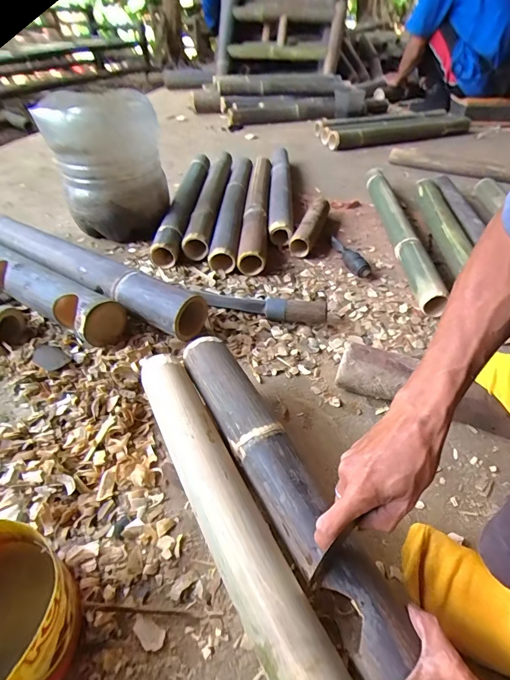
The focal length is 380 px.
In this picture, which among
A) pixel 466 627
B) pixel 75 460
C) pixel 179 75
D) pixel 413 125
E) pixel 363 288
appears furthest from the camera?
pixel 179 75

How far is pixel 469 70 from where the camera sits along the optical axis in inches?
53.19

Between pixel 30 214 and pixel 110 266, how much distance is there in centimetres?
58.2

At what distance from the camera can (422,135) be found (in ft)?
4.48

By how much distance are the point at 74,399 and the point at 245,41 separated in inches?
69.31

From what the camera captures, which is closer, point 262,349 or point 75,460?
point 75,460

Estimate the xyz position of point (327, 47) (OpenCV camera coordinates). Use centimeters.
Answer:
(31.5, -126.5, 162.8)

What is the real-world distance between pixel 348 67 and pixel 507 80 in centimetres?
69.4

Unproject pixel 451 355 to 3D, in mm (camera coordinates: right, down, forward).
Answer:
(167, 13, 321)

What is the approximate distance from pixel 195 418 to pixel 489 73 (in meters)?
1.59

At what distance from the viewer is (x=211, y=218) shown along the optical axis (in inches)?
33.50

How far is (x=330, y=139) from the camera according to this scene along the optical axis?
1307 millimetres

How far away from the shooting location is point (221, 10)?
1440 millimetres

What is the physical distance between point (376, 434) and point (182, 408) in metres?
0.21

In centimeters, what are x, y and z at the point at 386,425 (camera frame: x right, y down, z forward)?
(11.6, 7.6, 33.1)

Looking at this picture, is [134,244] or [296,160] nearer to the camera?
[134,244]

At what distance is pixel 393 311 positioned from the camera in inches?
27.24

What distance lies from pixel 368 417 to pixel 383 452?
229 mm

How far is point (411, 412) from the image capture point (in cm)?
32.4

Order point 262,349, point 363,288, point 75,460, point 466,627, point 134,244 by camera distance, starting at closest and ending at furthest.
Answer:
point 466,627 < point 75,460 < point 262,349 < point 363,288 < point 134,244

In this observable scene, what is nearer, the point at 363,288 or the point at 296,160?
the point at 363,288

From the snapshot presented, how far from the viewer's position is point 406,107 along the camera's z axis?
160.3 centimetres

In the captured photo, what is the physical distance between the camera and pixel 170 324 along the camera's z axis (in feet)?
1.90
